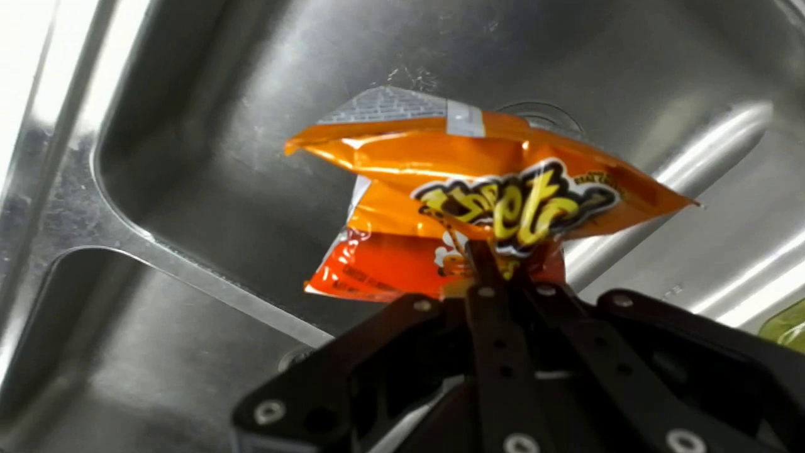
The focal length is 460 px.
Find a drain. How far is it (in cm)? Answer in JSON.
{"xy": [541, 112], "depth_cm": 40.7}
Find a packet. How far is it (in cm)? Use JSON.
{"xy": [470, 177], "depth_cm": 13.4}
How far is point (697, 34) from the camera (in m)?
0.355
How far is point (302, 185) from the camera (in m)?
0.444
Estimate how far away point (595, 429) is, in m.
0.082
